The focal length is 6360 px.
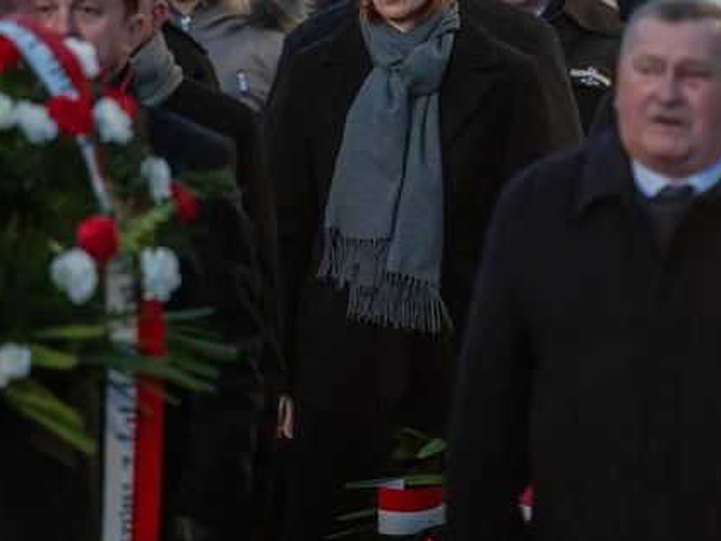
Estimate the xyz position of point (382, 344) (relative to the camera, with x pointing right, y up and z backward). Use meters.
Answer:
(0.05, -0.17, -14.11)

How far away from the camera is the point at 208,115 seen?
1219 cm

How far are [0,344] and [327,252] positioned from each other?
4.23 meters

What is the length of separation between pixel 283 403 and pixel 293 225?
54 cm

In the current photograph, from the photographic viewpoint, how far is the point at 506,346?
1055 cm

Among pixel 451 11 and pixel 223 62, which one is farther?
pixel 223 62

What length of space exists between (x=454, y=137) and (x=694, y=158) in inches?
154

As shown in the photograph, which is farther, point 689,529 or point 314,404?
point 314,404

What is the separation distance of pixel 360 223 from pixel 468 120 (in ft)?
1.12

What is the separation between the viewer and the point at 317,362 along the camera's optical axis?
14279mm

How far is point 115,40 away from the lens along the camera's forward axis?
11.3 m

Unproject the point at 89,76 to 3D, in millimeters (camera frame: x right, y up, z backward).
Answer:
(-447, 321, -10500)

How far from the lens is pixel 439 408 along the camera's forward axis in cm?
1425

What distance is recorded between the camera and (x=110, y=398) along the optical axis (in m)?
10.6

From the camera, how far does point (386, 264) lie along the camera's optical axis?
553 inches

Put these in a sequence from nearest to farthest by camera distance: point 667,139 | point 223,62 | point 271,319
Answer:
point 667,139, point 271,319, point 223,62

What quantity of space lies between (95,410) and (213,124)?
62.8 inches

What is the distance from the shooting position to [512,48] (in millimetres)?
14437

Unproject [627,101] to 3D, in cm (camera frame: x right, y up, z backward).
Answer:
(43, 27, -1028)

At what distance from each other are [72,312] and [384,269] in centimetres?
392

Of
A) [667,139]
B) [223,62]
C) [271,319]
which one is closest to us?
[667,139]

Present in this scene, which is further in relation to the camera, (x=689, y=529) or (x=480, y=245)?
(x=480, y=245)

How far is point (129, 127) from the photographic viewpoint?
10.5 meters
